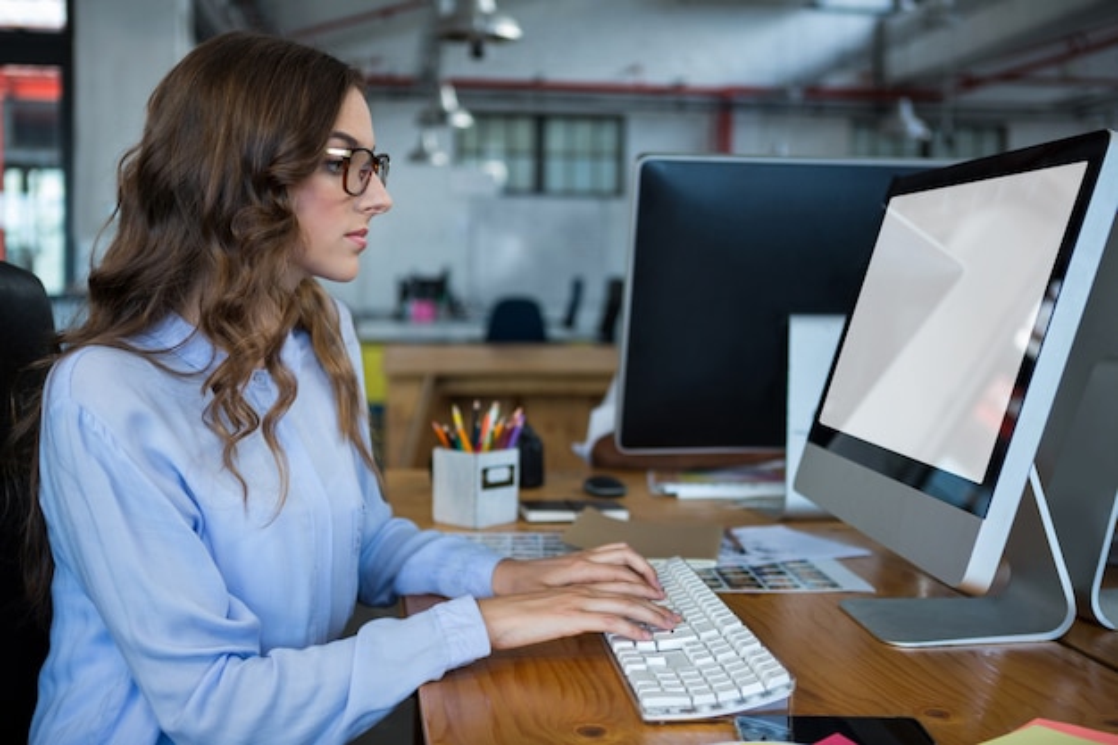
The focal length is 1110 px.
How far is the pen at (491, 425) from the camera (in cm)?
157.9
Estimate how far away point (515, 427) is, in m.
1.615
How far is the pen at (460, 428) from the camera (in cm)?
155.6
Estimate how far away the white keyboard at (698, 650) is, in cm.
87.3
